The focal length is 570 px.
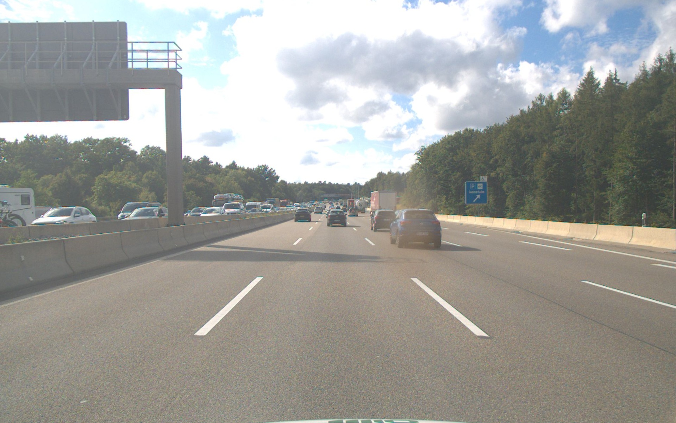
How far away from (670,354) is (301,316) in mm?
4604

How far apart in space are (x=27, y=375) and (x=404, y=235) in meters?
17.5

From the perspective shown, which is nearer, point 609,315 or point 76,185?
point 609,315

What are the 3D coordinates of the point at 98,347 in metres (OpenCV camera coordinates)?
(-2.73, 1.48, 6.33)

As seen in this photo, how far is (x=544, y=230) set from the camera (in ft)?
118

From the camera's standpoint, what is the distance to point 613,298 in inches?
396

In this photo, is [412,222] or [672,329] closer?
[672,329]

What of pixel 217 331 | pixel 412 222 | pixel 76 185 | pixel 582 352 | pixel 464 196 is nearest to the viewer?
pixel 582 352

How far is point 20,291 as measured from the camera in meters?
10.5

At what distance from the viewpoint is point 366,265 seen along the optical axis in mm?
15675

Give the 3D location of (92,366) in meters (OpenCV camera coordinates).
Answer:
(-2.47, 1.48, 5.60)

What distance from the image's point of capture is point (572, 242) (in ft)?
88.2

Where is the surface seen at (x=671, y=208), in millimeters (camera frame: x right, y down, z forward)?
(36271, 37, 62824)

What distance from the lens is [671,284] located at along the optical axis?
11.9m

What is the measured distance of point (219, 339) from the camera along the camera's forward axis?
22.1 ft

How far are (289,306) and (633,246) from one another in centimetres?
1925

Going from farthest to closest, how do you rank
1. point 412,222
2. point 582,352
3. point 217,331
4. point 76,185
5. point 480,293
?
point 76,185 > point 412,222 > point 480,293 > point 217,331 > point 582,352

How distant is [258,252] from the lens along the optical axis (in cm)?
2044

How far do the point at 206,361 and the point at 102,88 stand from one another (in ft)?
74.1

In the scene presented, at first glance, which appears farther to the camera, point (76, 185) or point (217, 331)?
point (76, 185)

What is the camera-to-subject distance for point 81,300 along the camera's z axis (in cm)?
974

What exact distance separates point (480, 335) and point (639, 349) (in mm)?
1739

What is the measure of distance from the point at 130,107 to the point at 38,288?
16633mm
